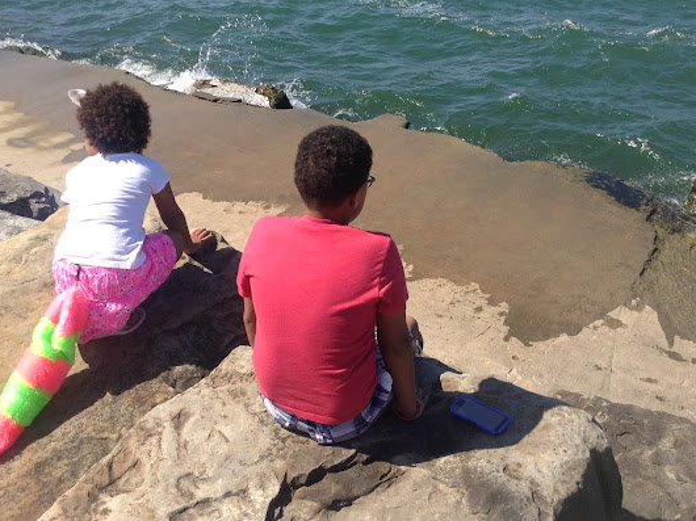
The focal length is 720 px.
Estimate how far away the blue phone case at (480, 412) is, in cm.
308.4
